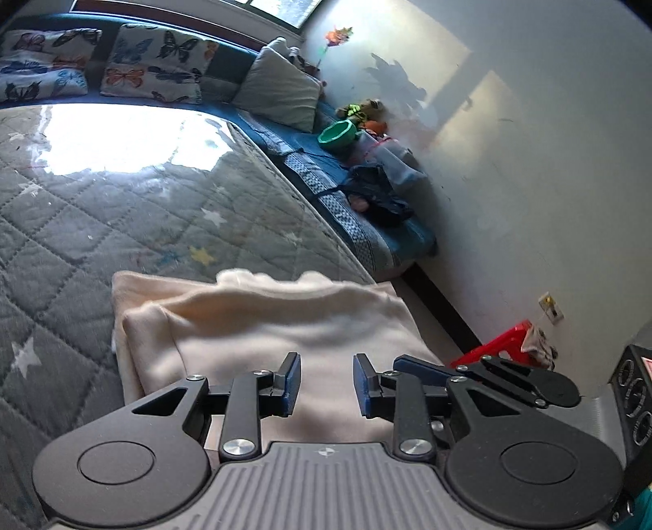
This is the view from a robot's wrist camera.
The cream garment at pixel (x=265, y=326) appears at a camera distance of 7.9 in.
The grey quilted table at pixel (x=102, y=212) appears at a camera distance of 7.8 in.
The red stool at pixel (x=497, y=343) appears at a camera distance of 51.6 in.
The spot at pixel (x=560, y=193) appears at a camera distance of 50.8 in.
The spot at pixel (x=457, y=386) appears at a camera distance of 3.6 in.
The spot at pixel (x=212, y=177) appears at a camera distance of 12.9 in.
